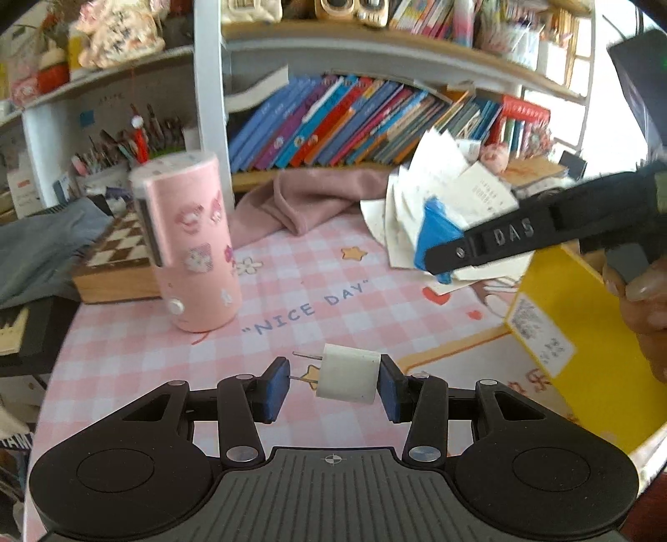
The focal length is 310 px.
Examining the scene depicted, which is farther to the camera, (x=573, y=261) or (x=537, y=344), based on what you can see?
(x=537, y=344)

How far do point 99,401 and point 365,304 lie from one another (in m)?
0.296

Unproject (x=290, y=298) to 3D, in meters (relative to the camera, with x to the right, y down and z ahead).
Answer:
(-0.049, 0.011, 0.344)

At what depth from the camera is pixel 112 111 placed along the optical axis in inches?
21.17

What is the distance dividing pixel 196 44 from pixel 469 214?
21.29 inches

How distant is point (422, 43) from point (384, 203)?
33.5 centimetres

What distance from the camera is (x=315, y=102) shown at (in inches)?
20.56

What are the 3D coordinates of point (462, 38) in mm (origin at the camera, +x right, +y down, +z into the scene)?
(265, -523, 454)

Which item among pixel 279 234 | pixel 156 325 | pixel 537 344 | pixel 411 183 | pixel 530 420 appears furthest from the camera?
pixel 411 183

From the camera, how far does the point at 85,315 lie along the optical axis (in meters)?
0.301

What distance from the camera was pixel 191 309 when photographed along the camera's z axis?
275mm

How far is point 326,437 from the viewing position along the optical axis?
21.8 centimetres

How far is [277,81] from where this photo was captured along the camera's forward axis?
446mm

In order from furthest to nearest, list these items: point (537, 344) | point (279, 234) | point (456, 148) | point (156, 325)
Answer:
point (456, 148) → point (279, 234) → point (156, 325) → point (537, 344)

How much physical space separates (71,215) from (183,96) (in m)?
0.416

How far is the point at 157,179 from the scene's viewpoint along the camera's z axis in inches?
7.74

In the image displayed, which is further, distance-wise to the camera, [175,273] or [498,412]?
[175,273]

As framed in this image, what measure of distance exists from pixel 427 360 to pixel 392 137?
0.513m

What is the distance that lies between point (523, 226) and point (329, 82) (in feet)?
1.821

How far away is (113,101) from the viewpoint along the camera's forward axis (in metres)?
0.527

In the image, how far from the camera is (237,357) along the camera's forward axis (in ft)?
0.901

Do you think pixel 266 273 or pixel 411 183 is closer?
pixel 266 273

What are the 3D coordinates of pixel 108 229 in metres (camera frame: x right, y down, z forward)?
(-0.347, -0.089, 0.379)
